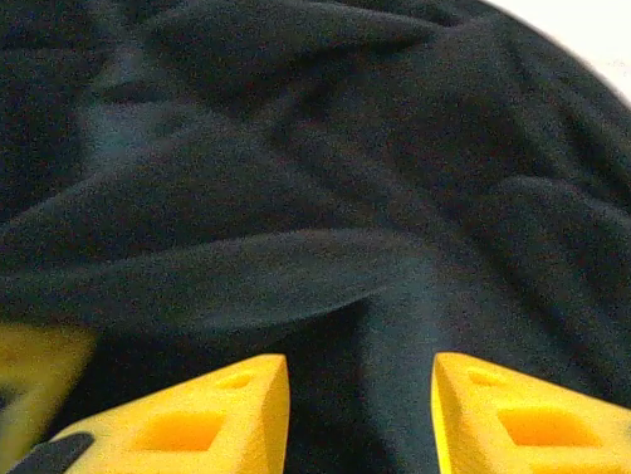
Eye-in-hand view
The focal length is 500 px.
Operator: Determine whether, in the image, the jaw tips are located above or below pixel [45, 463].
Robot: Above
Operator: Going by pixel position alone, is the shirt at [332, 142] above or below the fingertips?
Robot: Above
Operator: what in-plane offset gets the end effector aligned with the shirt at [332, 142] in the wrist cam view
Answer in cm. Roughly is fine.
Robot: 1 cm left; 1 cm up
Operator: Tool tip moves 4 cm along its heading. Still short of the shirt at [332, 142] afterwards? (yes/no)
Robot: Yes
